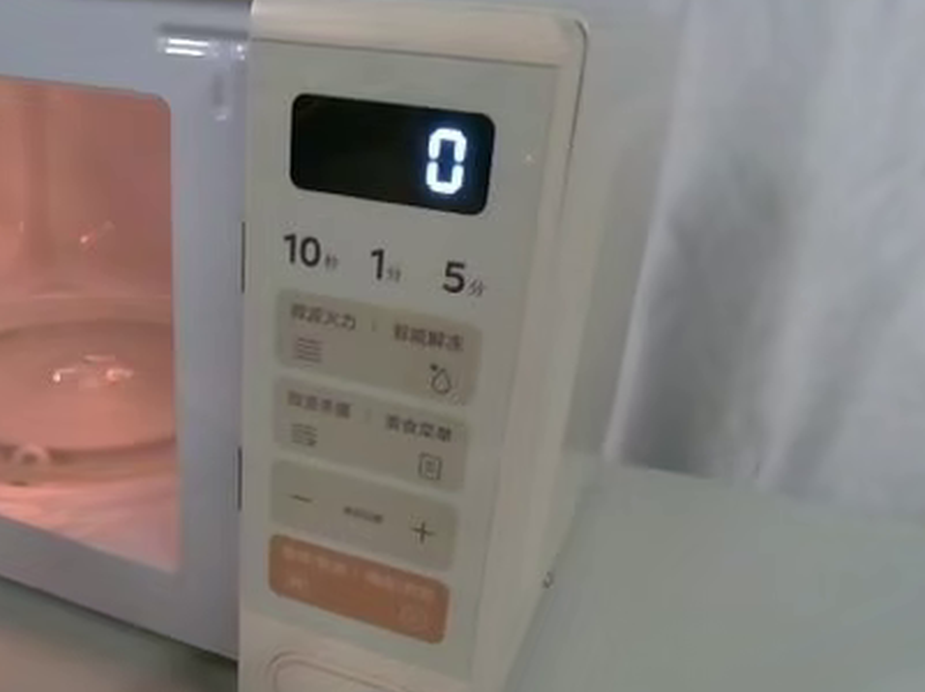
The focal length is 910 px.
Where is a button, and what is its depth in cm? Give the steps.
Location: (404, 524)
Opposite edges: (272, 486), (453, 541)
Span in pixels = √((453 − 272)² + (541 − 486)²) = 189 px
Actual span ≈ 6.0 cm
Depth = focal length × actual span / span in pixels = 910 × 6.0 / 189 = 28.9 cm
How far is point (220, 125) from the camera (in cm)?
25.0
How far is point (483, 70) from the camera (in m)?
0.21
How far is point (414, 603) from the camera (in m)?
0.28
